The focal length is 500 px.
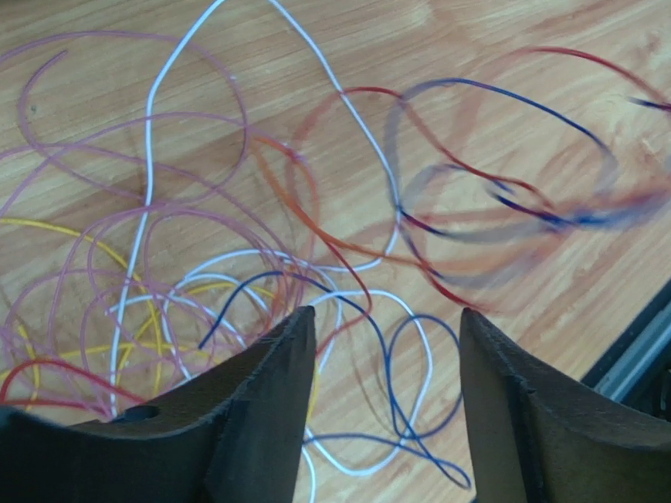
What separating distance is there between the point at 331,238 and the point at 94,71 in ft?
0.43

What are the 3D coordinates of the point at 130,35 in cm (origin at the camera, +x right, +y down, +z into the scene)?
(-8.9, -9.5, 23.1)

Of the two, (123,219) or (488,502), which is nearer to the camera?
(488,502)

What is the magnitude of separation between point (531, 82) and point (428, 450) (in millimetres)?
266

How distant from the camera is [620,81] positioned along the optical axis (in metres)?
0.40

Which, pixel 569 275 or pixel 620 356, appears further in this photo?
pixel 620 356

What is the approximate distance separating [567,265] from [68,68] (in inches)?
13.24

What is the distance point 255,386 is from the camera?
0.09 meters

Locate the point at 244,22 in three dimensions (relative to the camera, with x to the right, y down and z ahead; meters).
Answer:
(-0.044, -0.113, 0.255)

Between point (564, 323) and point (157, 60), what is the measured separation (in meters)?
0.32

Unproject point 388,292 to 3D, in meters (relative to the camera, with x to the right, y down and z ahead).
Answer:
(0.032, 0.024, 0.293)

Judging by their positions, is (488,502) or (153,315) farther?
(153,315)

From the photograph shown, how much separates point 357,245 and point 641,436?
0.753 ft

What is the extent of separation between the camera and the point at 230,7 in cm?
25.2

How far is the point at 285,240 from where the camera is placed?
26.4cm

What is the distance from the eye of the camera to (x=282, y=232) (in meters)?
0.26

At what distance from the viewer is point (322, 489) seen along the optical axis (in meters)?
0.27

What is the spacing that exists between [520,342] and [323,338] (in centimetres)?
15.7

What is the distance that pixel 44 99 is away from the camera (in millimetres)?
216

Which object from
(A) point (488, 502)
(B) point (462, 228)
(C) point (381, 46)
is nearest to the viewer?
(A) point (488, 502)

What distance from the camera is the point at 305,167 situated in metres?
0.27

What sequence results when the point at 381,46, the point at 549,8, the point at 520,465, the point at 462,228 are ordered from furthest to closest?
the point at 549,8, the point at 462,228, the point at 381,46, the point at 520,465

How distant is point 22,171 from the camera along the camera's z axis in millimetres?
213
